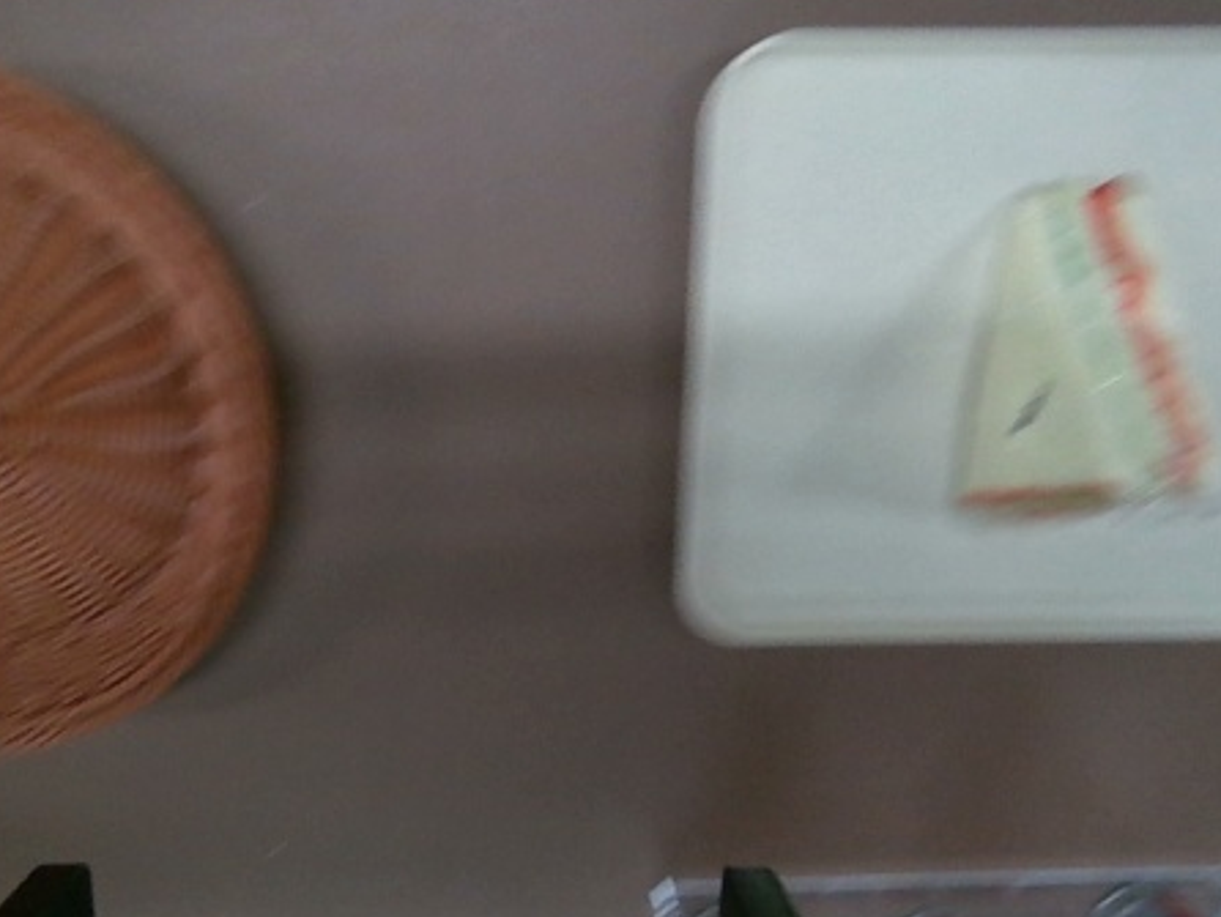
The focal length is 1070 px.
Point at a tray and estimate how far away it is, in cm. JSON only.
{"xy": [817, 365], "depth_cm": 47.1}
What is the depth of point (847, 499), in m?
0.493
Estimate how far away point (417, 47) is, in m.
0.430
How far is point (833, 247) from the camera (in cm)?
45.4
